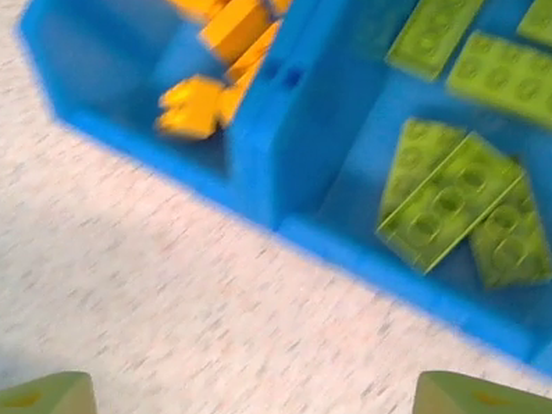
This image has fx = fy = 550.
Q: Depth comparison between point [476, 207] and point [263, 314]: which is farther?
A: Point [263, 314]
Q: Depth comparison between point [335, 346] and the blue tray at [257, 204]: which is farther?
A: Point [335, 346]
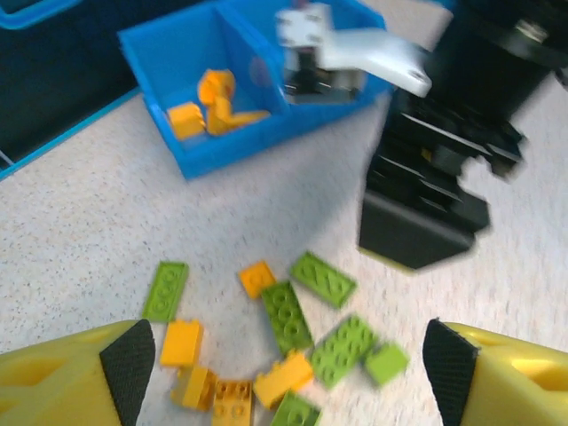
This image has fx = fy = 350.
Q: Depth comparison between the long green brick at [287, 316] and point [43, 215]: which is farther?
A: Point [43, 215]
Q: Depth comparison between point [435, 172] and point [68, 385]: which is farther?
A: Point [435, 172]
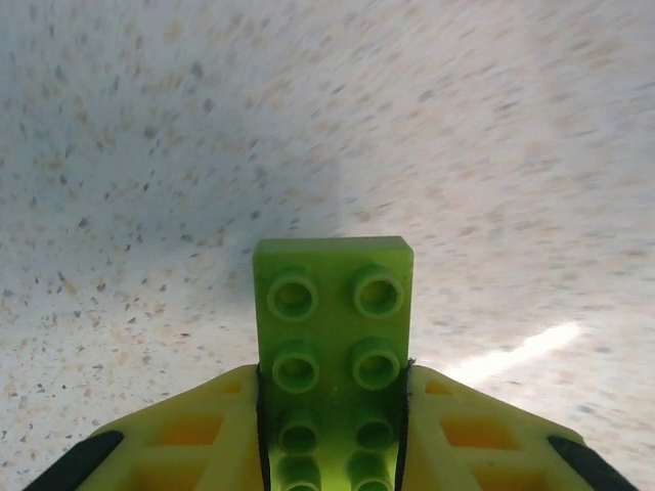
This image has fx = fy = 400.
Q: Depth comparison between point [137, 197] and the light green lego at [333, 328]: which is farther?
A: Point [137, 197]
